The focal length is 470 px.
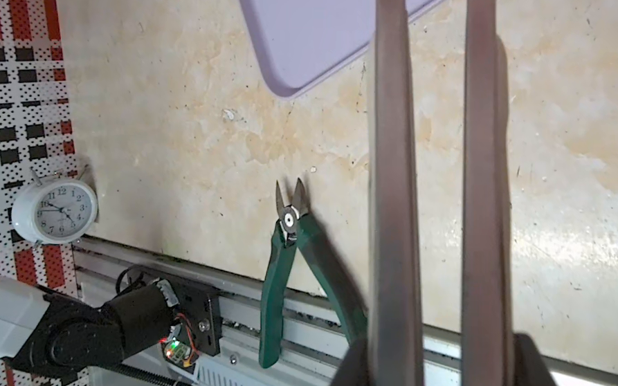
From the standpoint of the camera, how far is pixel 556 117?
0.796 ft

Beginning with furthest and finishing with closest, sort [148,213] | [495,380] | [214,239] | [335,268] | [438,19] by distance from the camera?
[148,213]
[214,239]
[335,268]
[438,19]
[495,380]

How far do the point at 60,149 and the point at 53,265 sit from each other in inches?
6.59

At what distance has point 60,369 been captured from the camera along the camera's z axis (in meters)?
0.561

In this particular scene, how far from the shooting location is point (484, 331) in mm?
77

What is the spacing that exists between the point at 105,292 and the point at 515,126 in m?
0.706

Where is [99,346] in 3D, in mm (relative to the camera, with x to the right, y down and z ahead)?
(-197, 136, 573)

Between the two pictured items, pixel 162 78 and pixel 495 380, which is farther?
pixel 162 78

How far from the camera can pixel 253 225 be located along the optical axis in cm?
50.0

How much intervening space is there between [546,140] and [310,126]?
20.9 cm

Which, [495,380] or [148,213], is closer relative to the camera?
[495,380]

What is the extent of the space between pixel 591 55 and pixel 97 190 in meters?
0.718

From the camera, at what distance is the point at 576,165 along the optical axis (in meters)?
0.240

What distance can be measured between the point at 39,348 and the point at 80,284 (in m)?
0.345

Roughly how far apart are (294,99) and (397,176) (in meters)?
0.341

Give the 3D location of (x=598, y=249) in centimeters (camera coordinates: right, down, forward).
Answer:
(16.4, 3.3, 24.3)

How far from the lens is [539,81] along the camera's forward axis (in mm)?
245

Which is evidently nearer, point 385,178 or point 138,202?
point 385,178

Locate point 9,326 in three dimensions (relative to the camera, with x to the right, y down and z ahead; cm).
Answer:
(-26.4, 10.7, 55.1)

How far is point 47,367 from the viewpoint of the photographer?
55.9 centimetres

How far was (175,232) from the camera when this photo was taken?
625 mm

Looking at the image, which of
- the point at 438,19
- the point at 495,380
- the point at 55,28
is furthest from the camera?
the point at 55,28

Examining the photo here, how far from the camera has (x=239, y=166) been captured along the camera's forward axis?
499 millimetres
